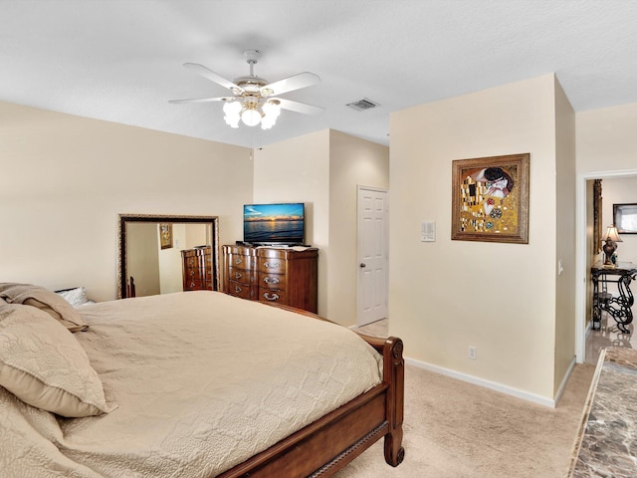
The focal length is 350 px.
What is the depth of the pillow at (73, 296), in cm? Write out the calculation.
Opposite edges: (56, 293), (85, 288)
Physical size ≈ 31.5 cm
Apparent size = √((85 − 56)² + (293 − 288)²) = 29 px
Distance from the camera = focal length × physical size ÷ apparent size = 350 × 31.5 ÷ 29 = 380.2 cm
